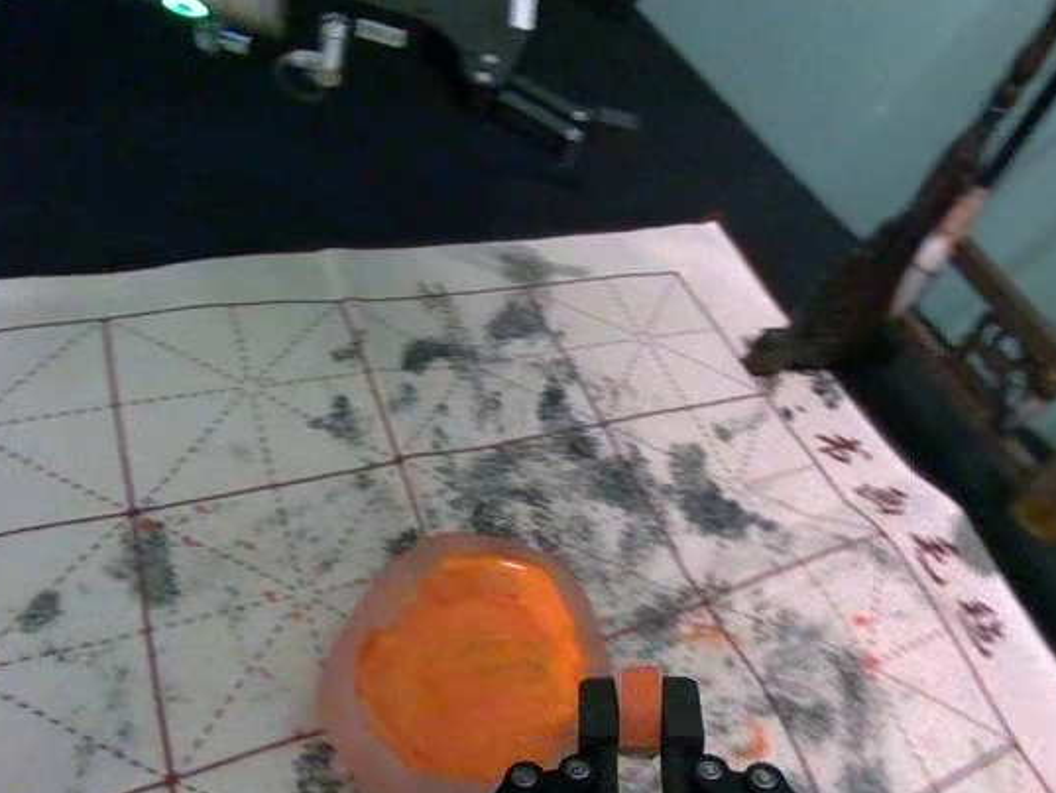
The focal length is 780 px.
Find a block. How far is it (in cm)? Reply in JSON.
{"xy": [640, 711], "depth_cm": 15.0}
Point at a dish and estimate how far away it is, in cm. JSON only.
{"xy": [380, 715], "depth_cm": 24.1}
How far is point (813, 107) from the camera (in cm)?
55.4
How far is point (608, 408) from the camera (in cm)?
37.4
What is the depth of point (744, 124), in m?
0.603
